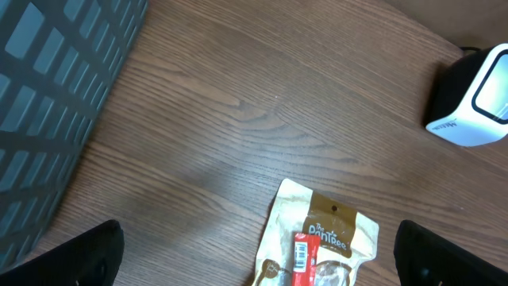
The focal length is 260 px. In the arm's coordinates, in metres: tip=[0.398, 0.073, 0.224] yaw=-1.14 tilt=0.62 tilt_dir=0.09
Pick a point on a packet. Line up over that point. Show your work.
Packet: pixel (305, 213)
Where the gripper would land: (210, 193)
Error right in the image: about 0.117 m
Error up in the image: about -0.025 m
Image right, in the arm's axes = (cos(yaw), sin(yaw)) = (cos(-1.14), sin(-1.14)) = (0.418, -0.909)
Image up, in the arm's axes = (-sin(yaw), cos(yaw)) = (0.909, 0.418)
Move = error right * image right + error up * image up = 0.117 * (0.418, -0.909) + (-0.025) * (0.909, 0.418) = (0.026, -0.117) m
New position = tip + move = (0.398, 0.073) + (0.026, -0.117) = (0.424, -0.044) m
Distance to move = sqrt(0.026^2 + (-0.117)^2) = 0.120 m
Already lined up (within 0.02 m)? 0.120 >= 0.02, so no
